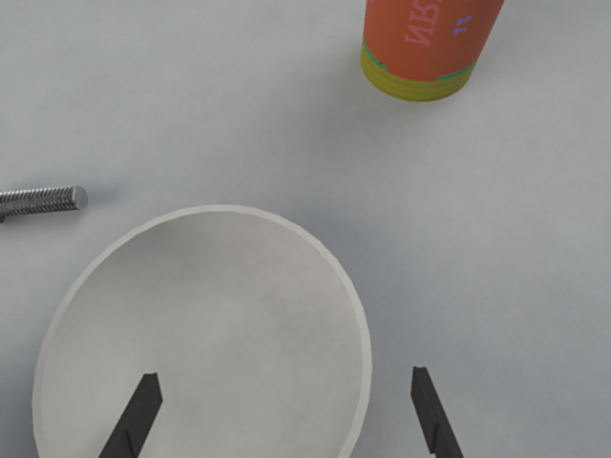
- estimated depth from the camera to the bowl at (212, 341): 15.9 centimetres
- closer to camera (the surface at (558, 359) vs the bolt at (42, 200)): The surface at (558, 359)
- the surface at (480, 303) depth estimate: 16.5 centimetres
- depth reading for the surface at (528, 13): 23.7 centimetres
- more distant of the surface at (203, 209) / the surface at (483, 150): The surface at (483, 150)
